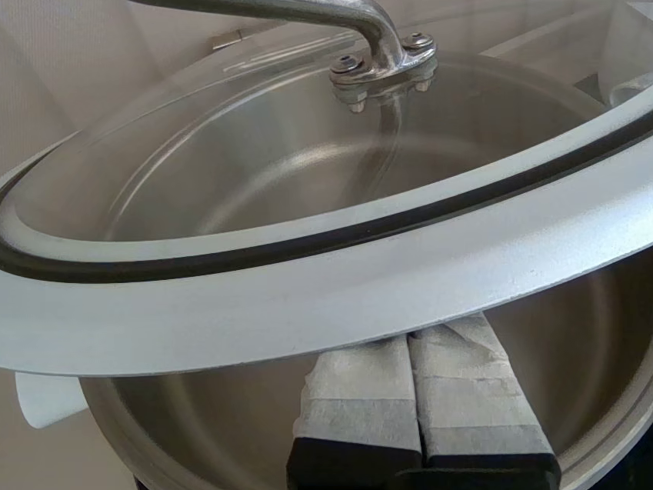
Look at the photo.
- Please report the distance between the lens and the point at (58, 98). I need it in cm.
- 39.7 centimeters.
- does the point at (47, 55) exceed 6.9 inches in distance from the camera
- Yes.
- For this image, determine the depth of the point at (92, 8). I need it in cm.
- 37.2 centimeters.
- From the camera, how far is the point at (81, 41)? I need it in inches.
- 15.0 inches.
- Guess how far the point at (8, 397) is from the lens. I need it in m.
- 0.374 meters.
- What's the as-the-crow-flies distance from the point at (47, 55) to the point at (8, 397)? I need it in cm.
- 25.2 centimeters.
